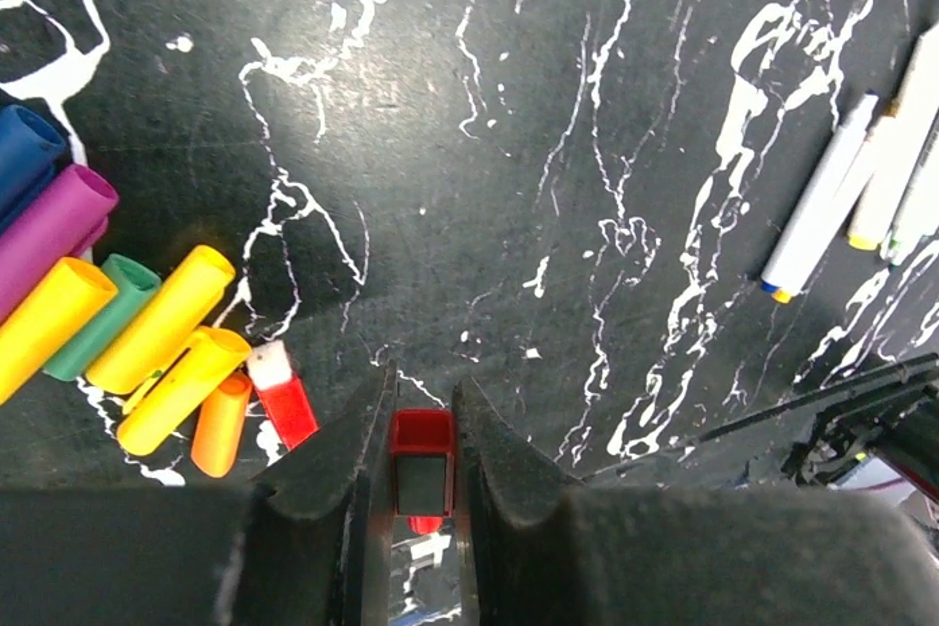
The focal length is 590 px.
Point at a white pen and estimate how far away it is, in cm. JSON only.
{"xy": [810, 229], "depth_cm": 23.5}
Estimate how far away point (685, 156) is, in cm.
19.0
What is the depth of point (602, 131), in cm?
17.0
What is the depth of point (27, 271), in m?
0.115
